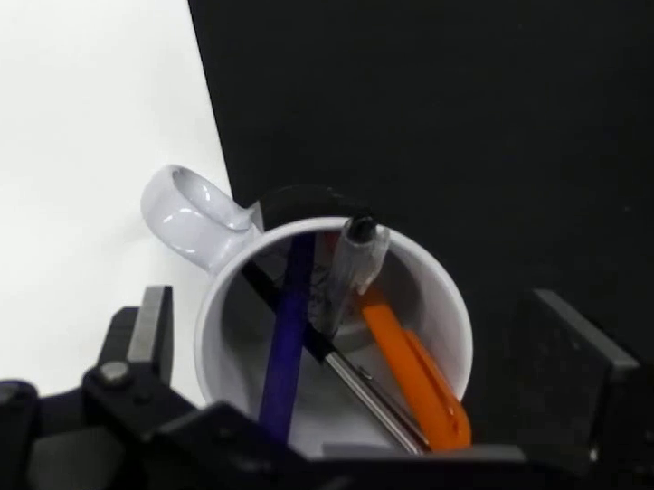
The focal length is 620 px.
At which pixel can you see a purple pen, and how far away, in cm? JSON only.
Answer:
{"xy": [289, 334], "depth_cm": 22.1}

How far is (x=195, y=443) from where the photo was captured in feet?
0.292

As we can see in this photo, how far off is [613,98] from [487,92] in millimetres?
55

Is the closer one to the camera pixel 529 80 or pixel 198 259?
pixel 198 259

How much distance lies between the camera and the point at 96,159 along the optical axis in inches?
10.89

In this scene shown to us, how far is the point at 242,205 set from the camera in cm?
28.8

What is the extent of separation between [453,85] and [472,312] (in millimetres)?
106

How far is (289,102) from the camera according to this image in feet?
0.921

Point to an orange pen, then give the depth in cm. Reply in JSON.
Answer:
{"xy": [412, 371], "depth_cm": 20.1}

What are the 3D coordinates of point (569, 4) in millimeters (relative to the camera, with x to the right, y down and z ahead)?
(102, -103, 287)

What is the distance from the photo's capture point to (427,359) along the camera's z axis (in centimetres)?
20.7

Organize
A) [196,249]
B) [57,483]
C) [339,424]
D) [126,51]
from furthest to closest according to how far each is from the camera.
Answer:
[126,51]
[339,424]
[196,249]
[57,483]

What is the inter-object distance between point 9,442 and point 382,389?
0.486 feet

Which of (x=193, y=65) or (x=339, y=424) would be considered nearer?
(x=339, y=424)

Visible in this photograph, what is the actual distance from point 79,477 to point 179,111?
0.202 m

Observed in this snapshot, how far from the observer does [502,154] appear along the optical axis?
0.297 m

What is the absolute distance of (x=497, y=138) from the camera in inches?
11.61

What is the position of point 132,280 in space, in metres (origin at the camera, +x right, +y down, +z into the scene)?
(-0.094, 0.018, 0.291)

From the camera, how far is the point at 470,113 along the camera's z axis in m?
0.291
